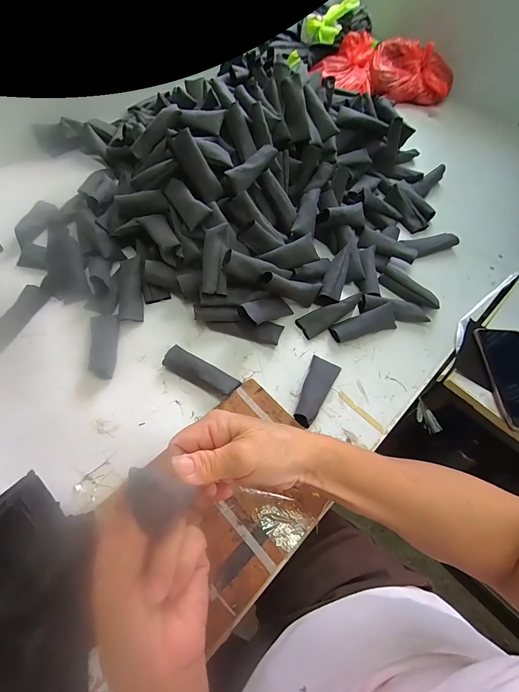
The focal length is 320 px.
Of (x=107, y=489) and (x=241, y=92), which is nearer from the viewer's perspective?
(x=107, y=489)

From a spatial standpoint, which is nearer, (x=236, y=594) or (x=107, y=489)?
(x=236, y=594)

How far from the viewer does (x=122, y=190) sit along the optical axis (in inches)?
21.58

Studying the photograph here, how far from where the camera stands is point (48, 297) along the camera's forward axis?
1.655 feet

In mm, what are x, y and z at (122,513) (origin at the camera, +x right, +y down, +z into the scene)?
(-86, 105, 203)

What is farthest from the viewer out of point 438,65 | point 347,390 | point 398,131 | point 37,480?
point 438,65

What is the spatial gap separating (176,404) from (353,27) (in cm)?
107.4

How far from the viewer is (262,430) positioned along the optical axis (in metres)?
0.244

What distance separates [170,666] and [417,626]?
24.3 centimetres

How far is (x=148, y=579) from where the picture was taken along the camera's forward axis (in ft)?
0.629

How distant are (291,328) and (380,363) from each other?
144 mm

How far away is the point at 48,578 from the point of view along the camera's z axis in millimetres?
324

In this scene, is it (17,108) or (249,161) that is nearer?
(249,161)

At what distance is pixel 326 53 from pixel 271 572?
116.4 cm

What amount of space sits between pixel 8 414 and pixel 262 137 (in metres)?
0.569

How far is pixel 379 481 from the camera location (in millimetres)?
260

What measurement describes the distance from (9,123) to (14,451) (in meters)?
0.771

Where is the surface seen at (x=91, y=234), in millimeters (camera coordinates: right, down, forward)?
(-277, -184, 535)

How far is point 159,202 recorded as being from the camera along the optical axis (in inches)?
20.65

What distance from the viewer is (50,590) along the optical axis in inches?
12.60

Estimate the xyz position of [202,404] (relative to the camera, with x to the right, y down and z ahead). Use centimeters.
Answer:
(-7.7, 7.9, 43.8)

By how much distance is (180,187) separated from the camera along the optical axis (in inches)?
19.65

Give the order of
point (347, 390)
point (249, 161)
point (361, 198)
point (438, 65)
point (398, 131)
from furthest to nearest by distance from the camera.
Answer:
point (438, 65) > point (398, 131) > point (361, 198) > point (249, 161) > point (347, 390)
